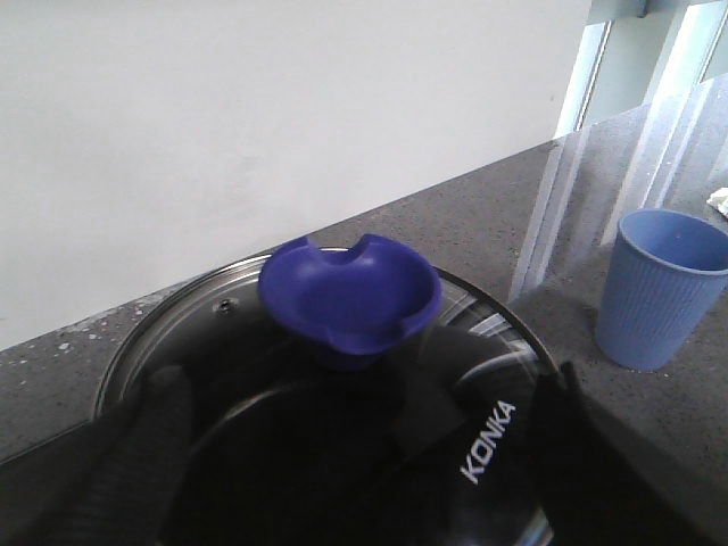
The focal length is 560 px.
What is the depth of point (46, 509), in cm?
6.2
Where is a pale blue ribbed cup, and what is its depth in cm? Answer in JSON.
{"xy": [668, 267], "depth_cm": 36.7}
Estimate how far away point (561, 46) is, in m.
0.700
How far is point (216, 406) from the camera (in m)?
0.208
